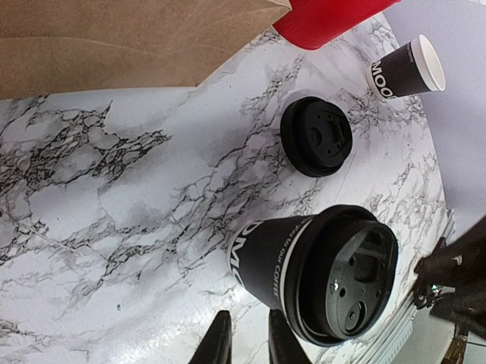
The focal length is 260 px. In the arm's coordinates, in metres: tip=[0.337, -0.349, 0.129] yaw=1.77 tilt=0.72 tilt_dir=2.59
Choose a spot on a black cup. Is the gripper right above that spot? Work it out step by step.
Black cup: pixel (323, 268)
Where the gripper would land: (174, 263)
Error right in the picture ≈ 0.043 m
Error up in the picture ≈ 0.014 m
Picture right, in the arm's axes = (cos(yaw), sin(yaw)) = (cos(1.77), sin(1.77)) = (-0.198, 0.980)
Picture up, in the arm's axes = (-sin(yaw), cos(yaw)) = (-0.980, -0.198)
Move = error right × picture right + error up × picture up = 0.043 × (-0.198, 0.980) + 0.014 × (-0.980, -0.198) = (-0.022, 0.039) m
New position = tip + move = (0.337, -0.349) + (-0.022, 0.039) = (0.315, -0.310) m
Length of the move = √((-0.022)² + 0.039²) = 0.045 m
Lined up (within 0.02 m)? 0.045 ≥ 0.02, so no
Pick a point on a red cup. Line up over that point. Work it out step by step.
Red cup: pixel (314, 22)
Where the gripper would land: (174, 263)
Error right in the picture ≈ 0.131 m
Error up in the picture ≈ 0.244 m
Picture right, in the arm's axes = (cos(yaw), sin(yaw)) = (cos(1.77), sin(1.77)) = (-0.198, 0.980)
Picture up, in the arm's axes = (-sin(yaw), cos(yaw)) = (-0.980, -0.198)
Move = error right × picture right + error up × picture up = 0.131 × (-0.198, 0.980) + 0.244 × (-0.980, -0.198) = (-0.265, 0.080) m
New position = tip + move = (0.337, -0.349) + (-0.265, 0.080) = (0.072, -0.269) m
Length of the move = √((-0.265)² + 0.080²) = 0.277 m
Lined up to begin with (within 0.02 m)? 0.277 ≥ 0.02, so no
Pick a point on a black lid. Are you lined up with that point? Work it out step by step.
Black lid: pixel (316, 136)
Where the gripper would land: (174, 263)
Error right in the picture ≈ 0.139 m
Error up in the picture ≈ 0.116 m
Picture right, in the arm's axes = (cos(yaw), sin(yaw)) = (cos(1.77), sin(1.77)) = (-0.198, 0.980)
Picture up, in the arm's axes = (-sin(yaw), cos(yaw)) = (-0.980, -0.198)
Move = error right × picture right + error up × picture up = 0.139 × (-0.198, 0.980) + 0.116 × (-0.980, -0.198) = (-0.141, 0.113) m
New position = tip + move = (0.337, -0.349) + (-0.141, 0.113) = (0.196, -0.236) m
Length of the move = √((-0.141)² + 0.113²) = 0.181 m
Lined up (within 0.02 m)? 0.181 ≥ 0.02, so no
